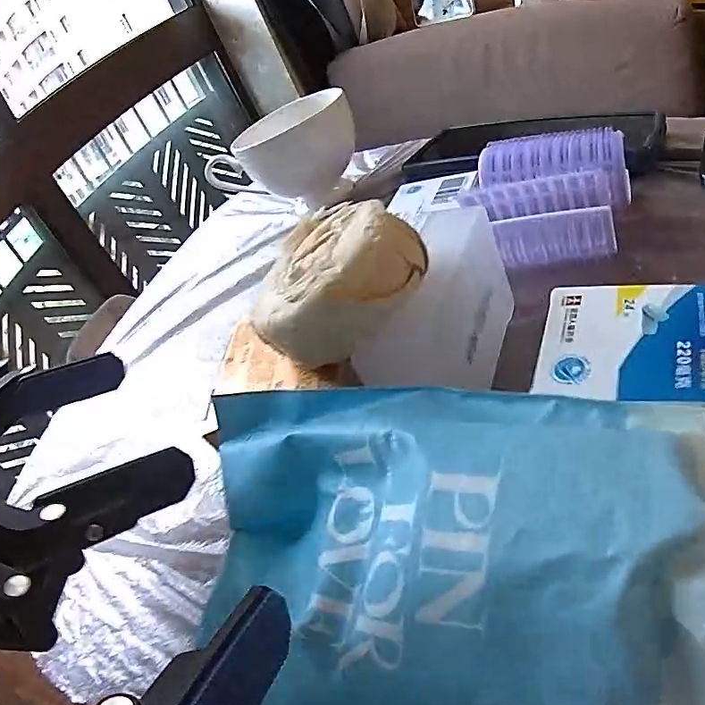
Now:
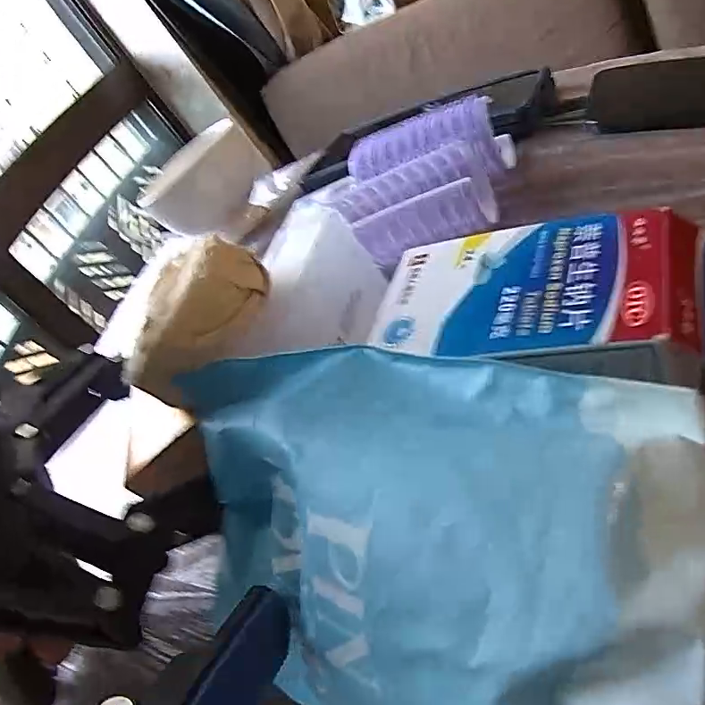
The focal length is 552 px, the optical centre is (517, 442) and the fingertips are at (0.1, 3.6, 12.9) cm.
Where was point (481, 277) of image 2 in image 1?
[648, 328]
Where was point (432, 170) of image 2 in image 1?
[564, 189]
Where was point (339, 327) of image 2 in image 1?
[475, 322]
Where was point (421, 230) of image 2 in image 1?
[551, 246]
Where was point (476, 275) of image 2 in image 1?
[643, 325]
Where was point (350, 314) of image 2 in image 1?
[483, 312]
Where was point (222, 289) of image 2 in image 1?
[393, 257]
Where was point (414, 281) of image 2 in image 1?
[573, 321]
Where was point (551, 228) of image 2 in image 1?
out of view
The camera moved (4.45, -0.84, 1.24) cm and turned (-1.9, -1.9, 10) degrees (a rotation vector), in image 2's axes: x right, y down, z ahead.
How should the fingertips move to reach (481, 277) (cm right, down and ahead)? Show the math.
Match in image 1: (648, 328)
Lens distortion: small
Corrected for the turn = (648, 328) rotated by (1.9, 1.9, -10) degrees = (645, 285)
Disparity in x = 645 - 481 = 164 px
Pixels from centre = 645 - 517 = 128 px
Depth = (focal length * move right - pixels from centre * move ahead) / disparity = (552 * 4.45 - 128 * 1.24) / 164 = (2456.4 - 158.72) / 164 = 2297.68 / 164 = 14.0 cm
Right of the camera = (x - centre x) * depth / focal length = (481 - 517) * 14.0 / 552 = -0.9 cm
Down from the camera = (y - centre y) * depth / focal length = (277 - 442) * 14.0 / 552 = -4.2 cm
From the fingertips = (right, down, depth) - fingertips = (-0.9, -4.2, 14.0) - (0.1, 3.6, 12.9) = (-1.0, -7.8, 1.1) cm
Is that point where the fingertips would close? no
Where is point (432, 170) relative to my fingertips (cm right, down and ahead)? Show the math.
Match in image 1: (564, 189)
Lens distortion: too large to triangulate
Depth ≈ 20.9 cm
Right of the camera ≈ -3.5 cm
Down from the camera ≈ -11.4 cm
From the fingertips = (right, down, depth) - fingertips = (-3.5, -11.4, 20.9) - (0.1, 3.6, 12.9) = (-3.6, -15.0, 8.0) cm
Is that point where the fingertips would close? no
